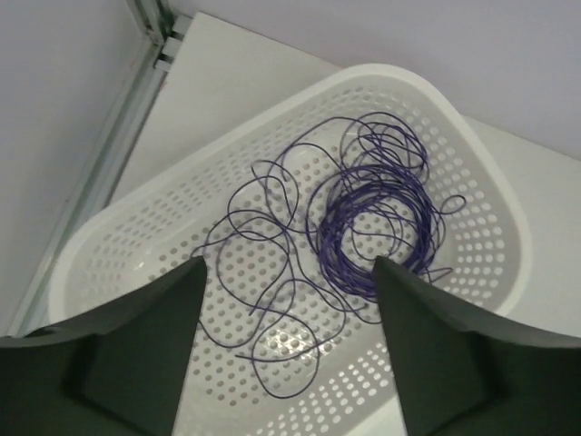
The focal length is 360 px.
What's the as-the-crow-flies distance from the surface at (384, 242) to the surface at (343, 388)? Measure in centimeters. Leave out the unit.

14.4

From the camera, how far is the surface at (546, 168)? Measure in centimeters. Leave out the unit.

40.3

Identify the one closer to the camera: the surface at (384, 242) or the surface at (21, 111).

surface at (21, 111)

Estimate depth: the surface at (366, 230). Measure in centimeters. Leave out the unit.

36.2

Is the surface at (343, 388) located more distant from the camera compared to the surface at (448, 230)? Yes or no?

no

Please determine how far apart the surface at (21, 223) and the surface at (448, 230) are. Measure in centimeters. Leave out the unit.

40.6

What's the range from the camera to the surface at (21, 223)? Measure in centimeters. Leave out the unit.

32.0

